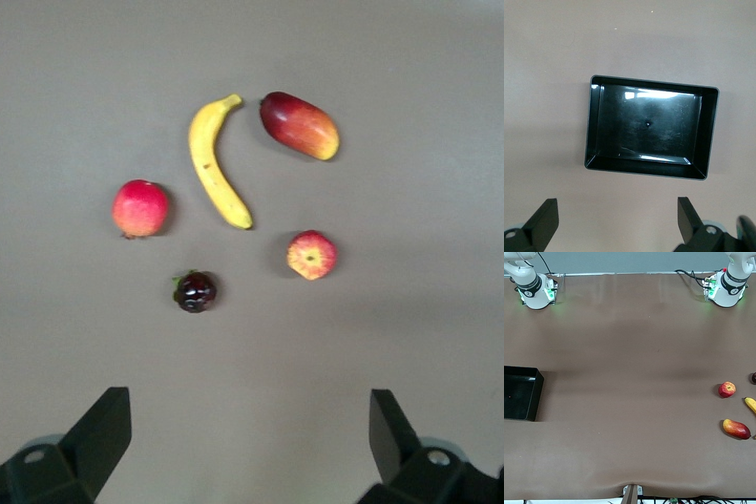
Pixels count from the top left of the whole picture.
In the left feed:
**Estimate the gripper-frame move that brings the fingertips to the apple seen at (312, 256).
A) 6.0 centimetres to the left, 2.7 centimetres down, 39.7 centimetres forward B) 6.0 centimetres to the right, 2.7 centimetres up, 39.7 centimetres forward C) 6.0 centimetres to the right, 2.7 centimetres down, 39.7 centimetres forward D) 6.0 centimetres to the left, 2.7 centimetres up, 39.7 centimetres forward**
B) 6.0 centimetres to the right, 2.7 centimetres up, 39.7 centimetres forward

